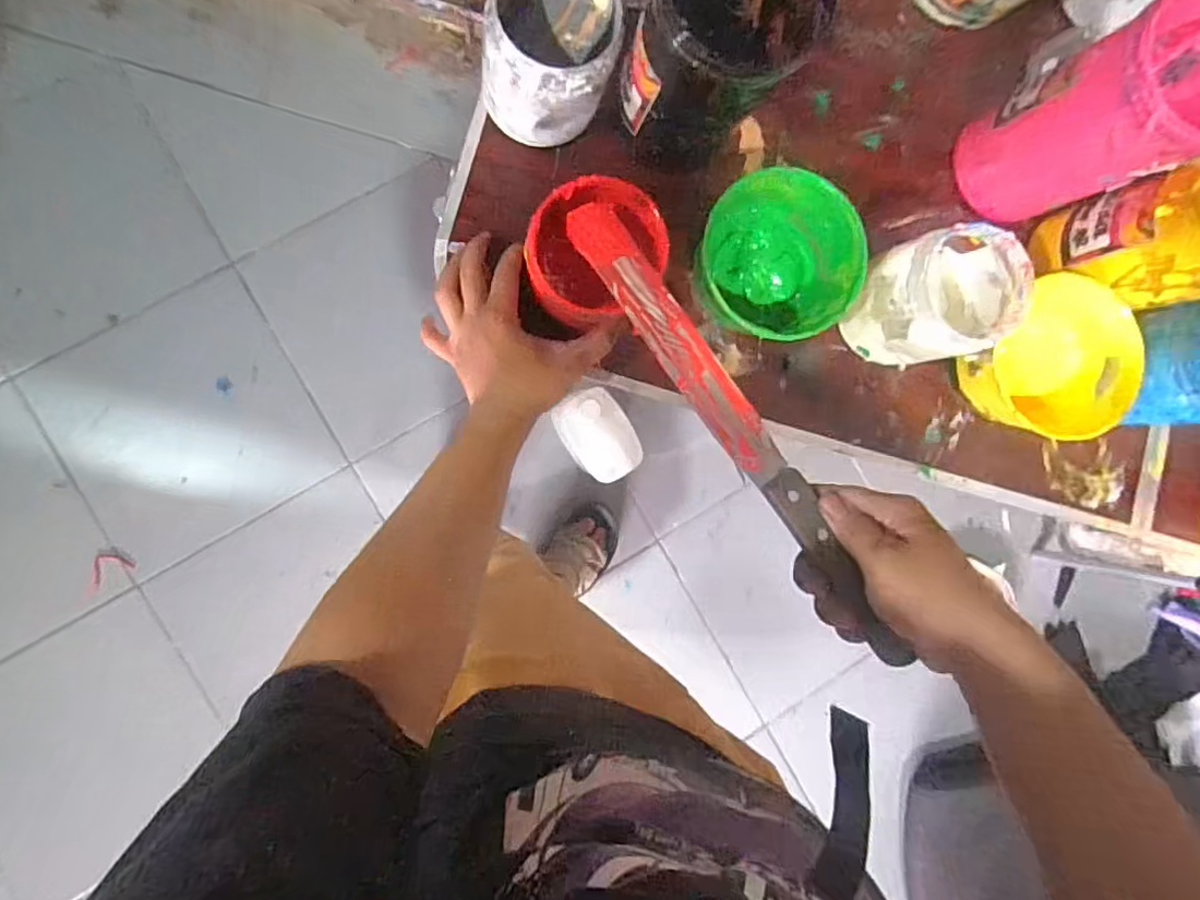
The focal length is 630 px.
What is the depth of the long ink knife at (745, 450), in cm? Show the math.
Edge pixels: (579, 206), (907, 665)
Physical span across the view: about 33.7 cm
Span in the image = sqrt((907 - 579)^2 + (665 - 206)^2) = 564 px
Distance from the camera = focal length * physical span / span in the image = 630 * 33.7 / 564 = 37.6 cm
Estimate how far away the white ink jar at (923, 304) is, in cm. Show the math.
Edge pixels: (837, 326), (1034, 271)
Physical span across the view: about 14.4 cm
Span in the image = sqrt((1034 - 837)^2 + (326 - 271)^2) = 205 px
Distance from the camera = focal length * physical span / span in the image = 630 * 14.4 / 205 = 44.3 cm
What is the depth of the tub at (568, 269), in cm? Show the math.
Edge pixels: (585, 175), (585, 330)
Physical span across the view: about 10.8 cm
Span in the image = 330 - 175 = 155 px
Distance from the camera = focal length * physical span / span in the image = 630 * 10.8 / 155 = 43.9 cm
